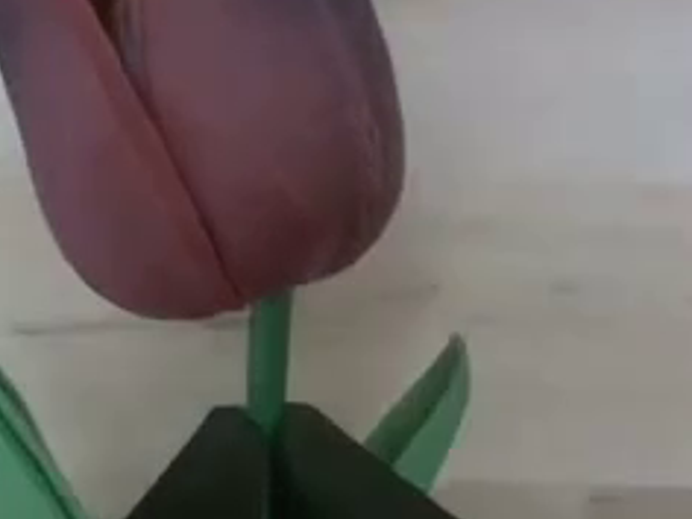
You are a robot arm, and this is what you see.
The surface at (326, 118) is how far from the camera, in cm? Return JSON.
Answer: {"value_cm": 9.7}
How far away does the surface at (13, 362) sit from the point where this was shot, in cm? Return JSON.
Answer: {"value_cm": 14.1}
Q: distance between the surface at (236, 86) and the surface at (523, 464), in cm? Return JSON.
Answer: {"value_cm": 7.9}
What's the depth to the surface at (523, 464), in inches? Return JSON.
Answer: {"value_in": 5.8}
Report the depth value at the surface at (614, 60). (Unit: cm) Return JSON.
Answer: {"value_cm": 14.4}
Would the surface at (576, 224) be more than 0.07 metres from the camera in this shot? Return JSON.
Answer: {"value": true}
